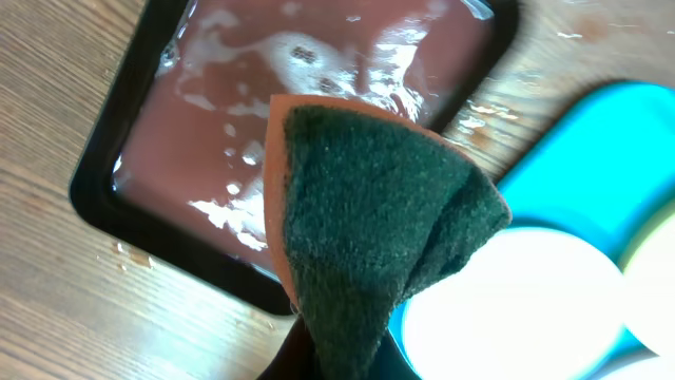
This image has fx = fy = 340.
Compute the depth of point (525, 345) in camera coordinates. Give it in cm. Return JSON.
Answer:
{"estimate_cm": 32.5}
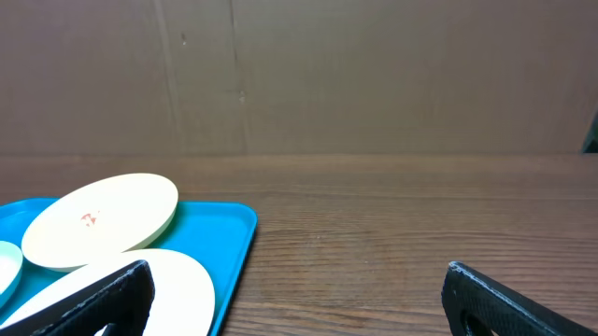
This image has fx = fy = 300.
Compute the depth of point (415, 102) in camera coordinates. Give it in cm. Return JSON.
Answer:
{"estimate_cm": 56.7}
